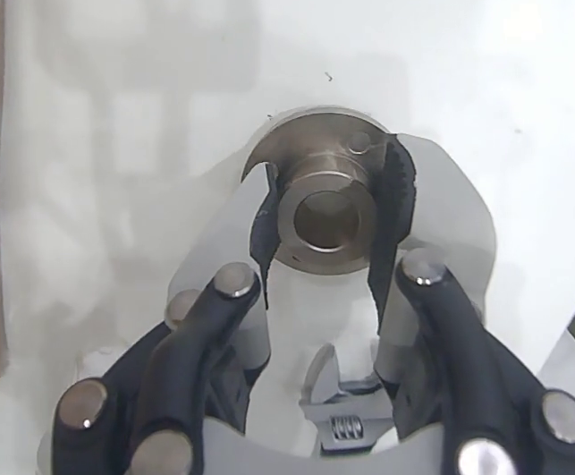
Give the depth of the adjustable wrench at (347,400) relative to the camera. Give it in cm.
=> approximately 16.8 cm
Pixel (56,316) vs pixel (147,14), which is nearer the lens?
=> pixel (147,14)
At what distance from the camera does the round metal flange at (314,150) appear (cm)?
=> approximately 12.6 cm
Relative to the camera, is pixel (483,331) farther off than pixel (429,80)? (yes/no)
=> no
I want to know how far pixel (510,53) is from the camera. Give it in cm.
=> approximately 11.5 cm
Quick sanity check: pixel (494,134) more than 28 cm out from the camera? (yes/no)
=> no
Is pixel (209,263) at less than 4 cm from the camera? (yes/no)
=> no
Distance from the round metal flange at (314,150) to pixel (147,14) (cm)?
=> approximately 6.7 cm
